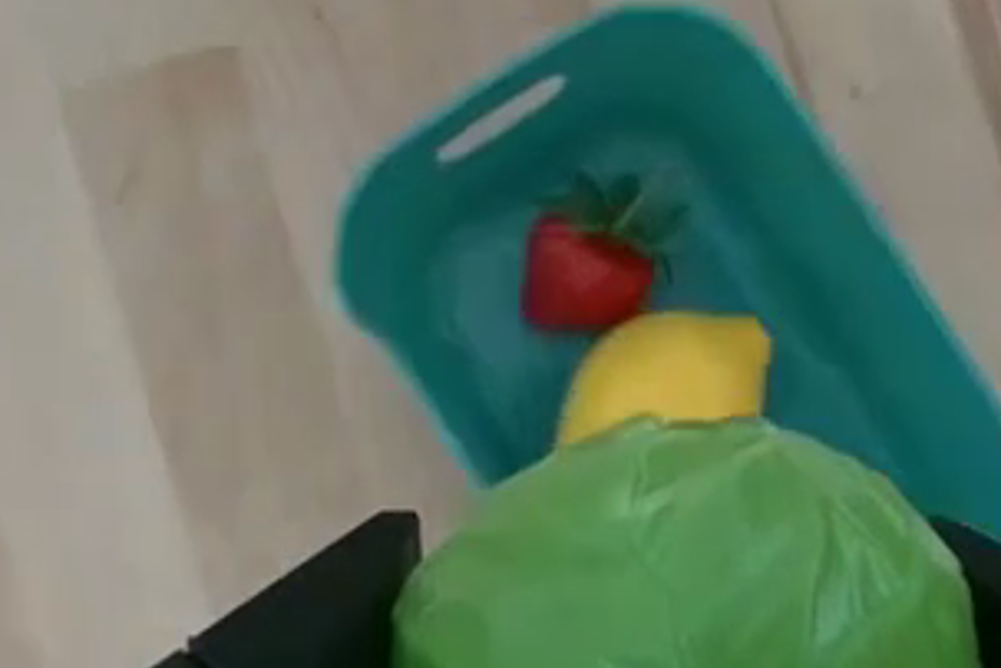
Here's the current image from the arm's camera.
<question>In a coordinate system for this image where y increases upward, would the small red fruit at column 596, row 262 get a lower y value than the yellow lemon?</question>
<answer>no</answer>
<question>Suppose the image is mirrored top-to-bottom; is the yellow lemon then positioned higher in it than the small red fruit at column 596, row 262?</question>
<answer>yes</answer>
